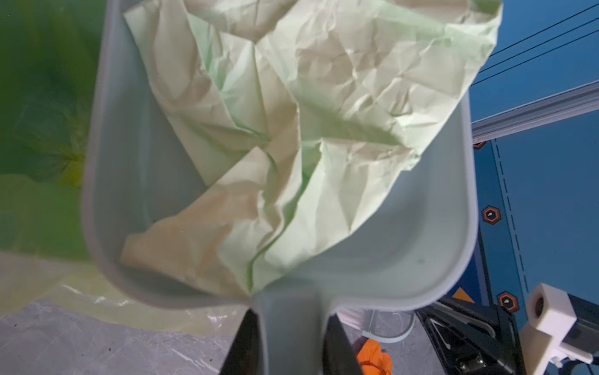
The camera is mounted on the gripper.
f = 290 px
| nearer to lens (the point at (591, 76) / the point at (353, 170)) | the point at (353, 170) |
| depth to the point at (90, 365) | 30.9 cm |
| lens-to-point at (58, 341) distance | 29.5 cm |
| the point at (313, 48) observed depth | 9.3 cm |
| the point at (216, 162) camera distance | 9.6 cm |
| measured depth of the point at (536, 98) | 68.6 cm |
